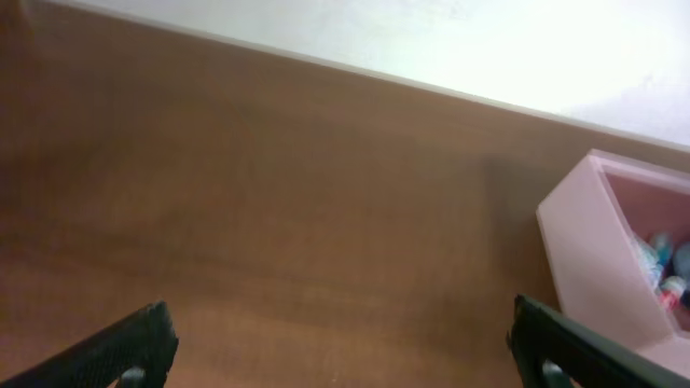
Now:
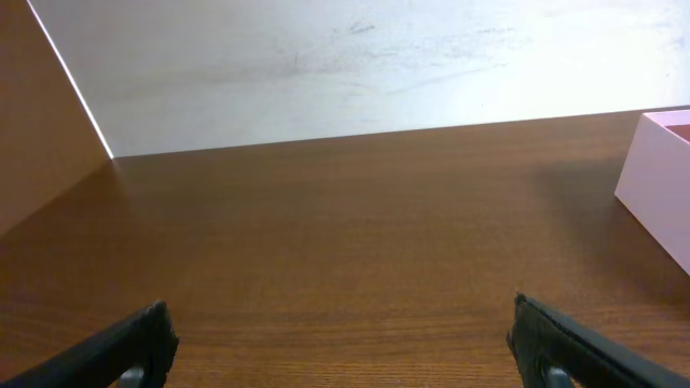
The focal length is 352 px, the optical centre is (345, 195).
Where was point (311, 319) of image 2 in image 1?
[235, 269]
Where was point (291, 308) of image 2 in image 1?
[217, 252]
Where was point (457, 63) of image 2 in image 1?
[451, 24]
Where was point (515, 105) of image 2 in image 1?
[489, 87]
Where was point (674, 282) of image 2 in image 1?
[548, 305]
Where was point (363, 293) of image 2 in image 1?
[292, 253]
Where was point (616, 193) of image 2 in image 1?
[536, 212]
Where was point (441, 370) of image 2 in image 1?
[344, 344]
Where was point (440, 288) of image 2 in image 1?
[364, 265]
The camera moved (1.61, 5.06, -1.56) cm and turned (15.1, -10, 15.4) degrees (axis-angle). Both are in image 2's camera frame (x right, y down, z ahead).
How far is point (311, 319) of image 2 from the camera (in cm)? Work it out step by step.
Match in image 1: (235, 269)
Lens distortion: small
Without the rotation = (235, 269) rotated by (-15.1, 10, -15.4) degrees = (329, 390)
Parallax in y = 390 - 319 = 71 px
Pixels from centre = 390 - 195 = 195 px
Depth = (focal length * move down - pixels from centre * move ahead) / parallax = (352 * 5.06 - 195 * (-1.56)) / 71 = (1781.12 - (-304.2)) / 71 = 2085.32 / 71 = 29.4 cm
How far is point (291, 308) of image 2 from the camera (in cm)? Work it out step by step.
Match in image 1: (217, 252)
Lens distortion: small
Without the rotation = (217, 252) rotated by (-15.1, 10, -15.4) degrees = (307, 375)
Parallax in y = 375 - 308 = 67 px
Pixels from centre = 375 - 195 = 180 px
Depth = (focal length * move down - pixels from centre * move ahead) / parallax = (352 * 5.06 - 180 * (-1.56)) / 67 = (1781.12 - (-280.8)) / 67 = 2061.92 / 67 = 30.8 cm
